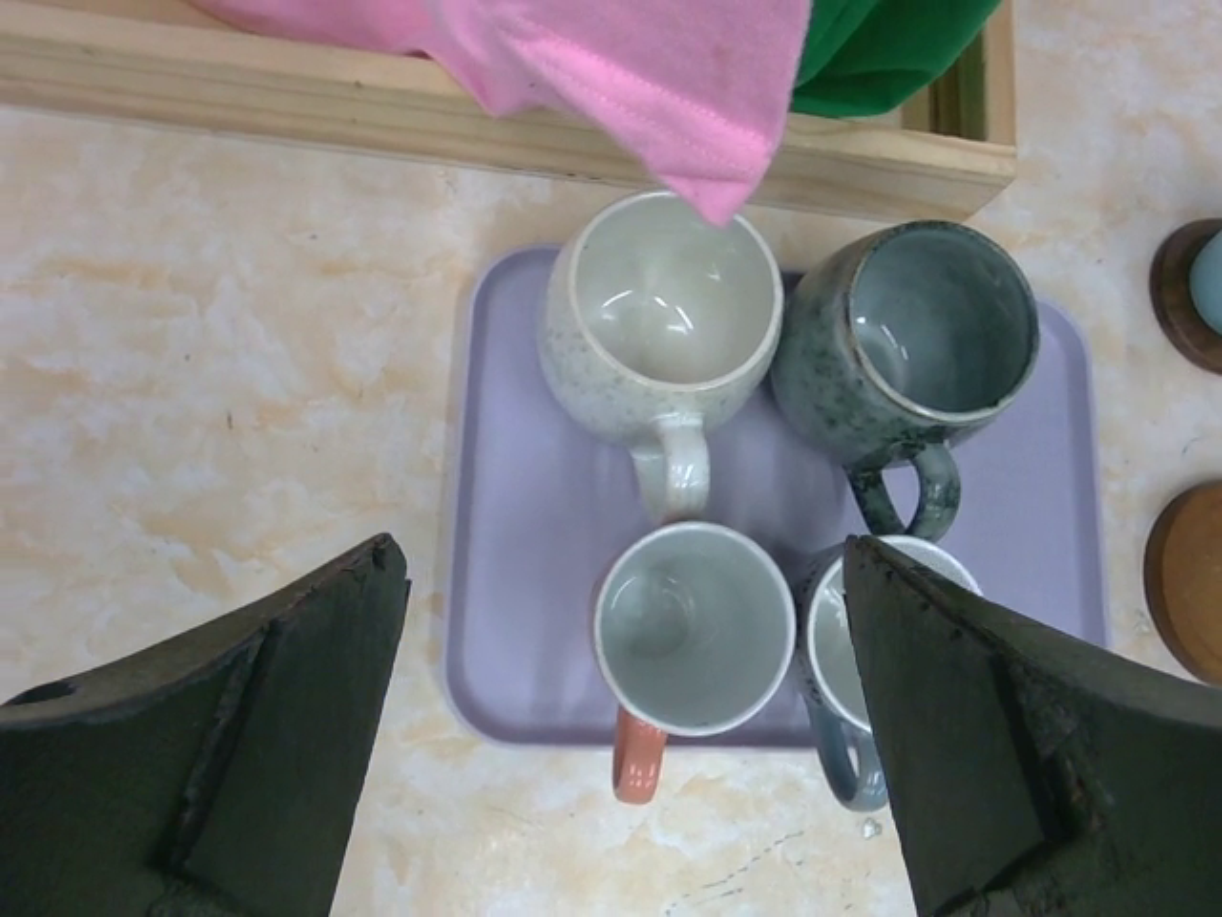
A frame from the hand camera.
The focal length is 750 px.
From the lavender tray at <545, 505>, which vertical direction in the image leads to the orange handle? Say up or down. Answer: down
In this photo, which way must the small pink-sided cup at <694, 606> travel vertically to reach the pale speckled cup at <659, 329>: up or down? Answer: up
